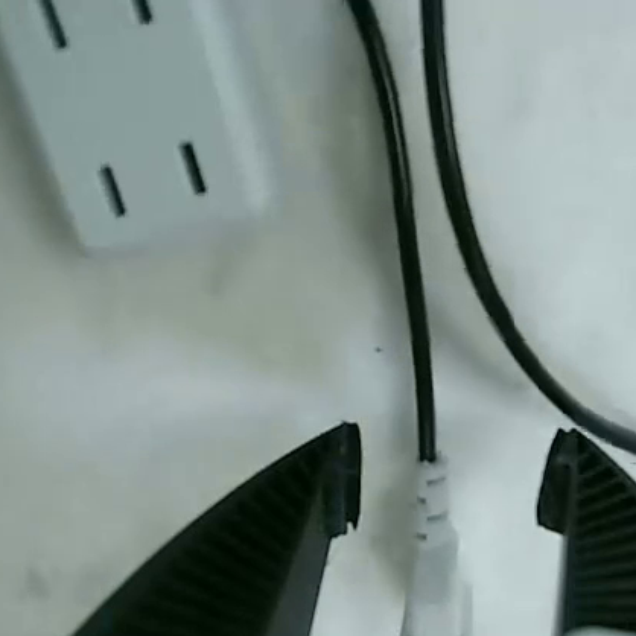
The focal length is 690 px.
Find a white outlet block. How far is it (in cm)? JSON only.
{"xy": [137, 87], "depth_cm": 9.7}
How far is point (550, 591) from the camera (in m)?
0.153
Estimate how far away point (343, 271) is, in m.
0.127
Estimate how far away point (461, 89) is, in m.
0.117
